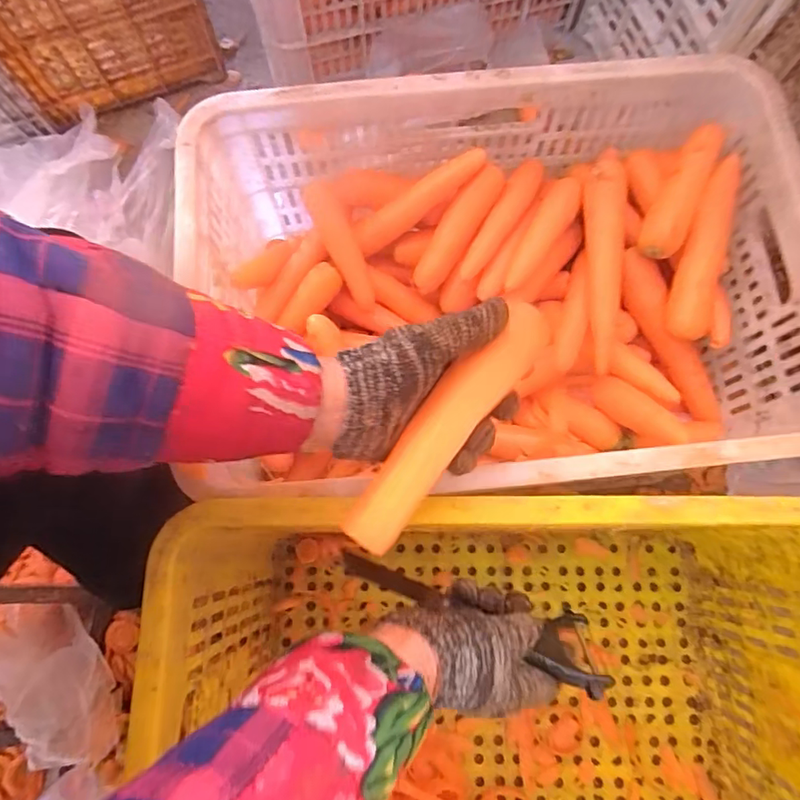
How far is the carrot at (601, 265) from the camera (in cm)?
53.4
